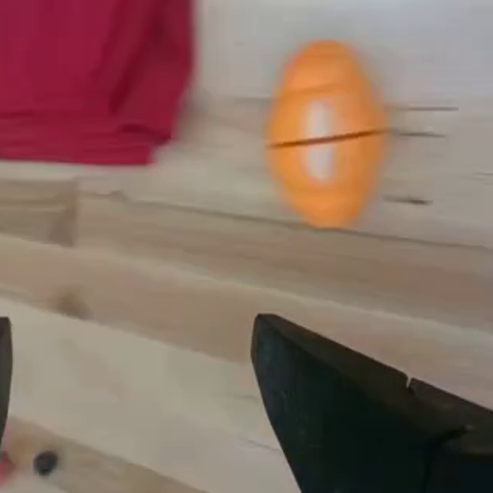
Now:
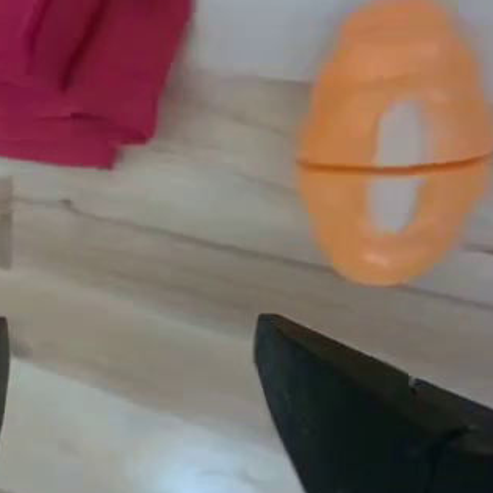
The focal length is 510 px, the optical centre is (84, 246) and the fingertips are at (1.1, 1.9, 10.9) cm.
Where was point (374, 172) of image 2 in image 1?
[309, 145]
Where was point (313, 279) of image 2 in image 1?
[290, 235]
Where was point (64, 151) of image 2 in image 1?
[115, 155]
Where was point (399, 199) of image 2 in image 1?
[326, 161]
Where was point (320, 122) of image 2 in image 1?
[278, 119]
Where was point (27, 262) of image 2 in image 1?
[88, 241]
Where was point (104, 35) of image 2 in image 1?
[139, 74]
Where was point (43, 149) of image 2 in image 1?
[99, 155]
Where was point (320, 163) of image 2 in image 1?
[277, 143]
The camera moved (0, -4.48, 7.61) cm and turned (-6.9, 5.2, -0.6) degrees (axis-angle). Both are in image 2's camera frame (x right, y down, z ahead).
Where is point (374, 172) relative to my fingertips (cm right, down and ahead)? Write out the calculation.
In image 1: (309, 145)
Lens distortion: small
Without the rotation = (309, 145) rotated by (6.9, -5.2, 0.6) degrees = (263, 86)
Shift in x = 263 − 374 = -111 px
Pixels from centre = 263 − 84 = 179 px
Depth = (focal length × move right − pixels from centre × move ahead) ÷ shift = (510 × 0 − 179 × 7.61) ÷ (-111) = (0 − 1362.19) ÷ (-111) = -1362.19 ÷ (-111) = 12.3 cm
Right of the camera = (x − centre x) × depth ÷ focal length = (374 − 84) × 12.3 ÷ 510 = 7.0 cm
Down from the camera = (y − centre y) × depth ÷ focal length = (172 − 246) × 12.3 ÷ 510 = -1.8 cm
Offset = (right, down, depth) − fingertips = (7.0, -1.8, 12.3) − (1.1, 1.9, 10.9) = (5.9, -3.7, 1.4) cm
If I closed now, would that point be between the fingertips? no
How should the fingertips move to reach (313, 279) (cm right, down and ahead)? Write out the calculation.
In image 1: (290, 235)
Lens distortion: small
Without the rotation = (290, 235) rotated by (6.9, -5.2, 0.6) degrees = (240, 176)
Shift in y = 176 − 279 = -103 px
Pixels from centre = 176 − 246 = -70 px
Depth = (focal length × move down − pixels from centre × move ahead) ÷ shift = (510 × (-4.48) − (-70) × 7.61) ÷ (-103) = (-2284.8 − (-532.7)) ÷ (-103) = -1752.1 ÷ (-103) = 17.0 cm
Right of the camera = (x − centre x) × depth ÷ focal length = (313 − 84) × 17.0 ÷ 510 = 7.6 cm
Down from the camera = (y − centre y) × depth ÷ focal length = (279 − 246) × 17.0 ÷ 510 = 1.1 cm
Offset = (right, down, depth) − fingertips = (7.6, 1.1, 17.0) − (1.1, 1.9, 10.9) = (6.5, -0.8, 6.1) cm
If I closed now, would that point be between the fingertips? no
